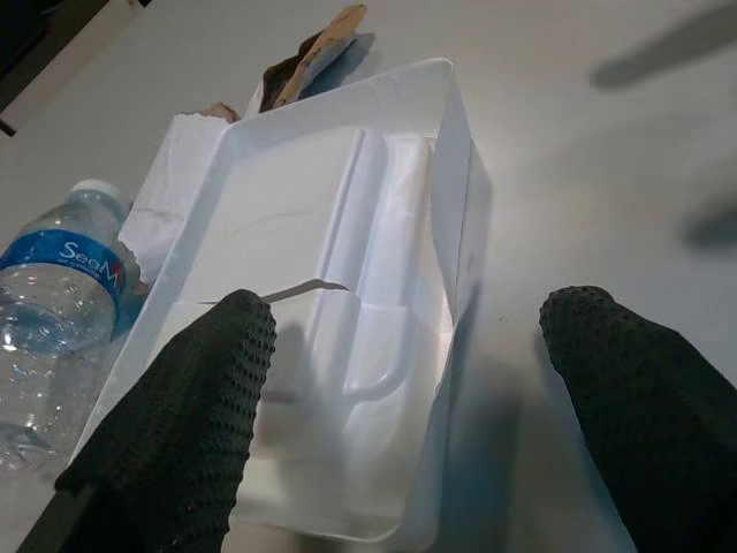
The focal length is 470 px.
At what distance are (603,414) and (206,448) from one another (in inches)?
2.53

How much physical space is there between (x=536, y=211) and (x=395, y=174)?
0.046m

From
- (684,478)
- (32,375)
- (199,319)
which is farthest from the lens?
(32,375)

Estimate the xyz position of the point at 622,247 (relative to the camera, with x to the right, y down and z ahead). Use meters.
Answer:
(0.069, -0.008, 0.131)

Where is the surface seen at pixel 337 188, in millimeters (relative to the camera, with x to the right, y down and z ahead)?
(-11, -27, 143)

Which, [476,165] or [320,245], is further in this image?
[476,165]

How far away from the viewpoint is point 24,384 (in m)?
0.155

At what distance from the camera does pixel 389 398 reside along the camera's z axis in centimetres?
11.7

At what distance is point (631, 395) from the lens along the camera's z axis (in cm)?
7.1

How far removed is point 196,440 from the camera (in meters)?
0.064

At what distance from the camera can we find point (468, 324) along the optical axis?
0.457 ft

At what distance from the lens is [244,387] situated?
83 mm

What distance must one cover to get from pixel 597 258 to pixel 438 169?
5.2cm

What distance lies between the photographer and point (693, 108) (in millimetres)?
144

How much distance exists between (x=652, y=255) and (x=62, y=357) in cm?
19.5

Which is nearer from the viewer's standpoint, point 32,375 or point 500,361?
point 500,361

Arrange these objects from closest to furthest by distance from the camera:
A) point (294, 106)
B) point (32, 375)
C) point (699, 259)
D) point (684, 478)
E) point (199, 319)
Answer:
point (684, 478)
point (199, 319)
point (699, 259)
point (32, 375)
point (294, 106)

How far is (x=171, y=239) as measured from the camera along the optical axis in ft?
0.634

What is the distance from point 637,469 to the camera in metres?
0.070

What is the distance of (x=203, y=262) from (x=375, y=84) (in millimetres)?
89

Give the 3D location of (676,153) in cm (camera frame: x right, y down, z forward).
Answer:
(9.0, -3.6, 13.8)
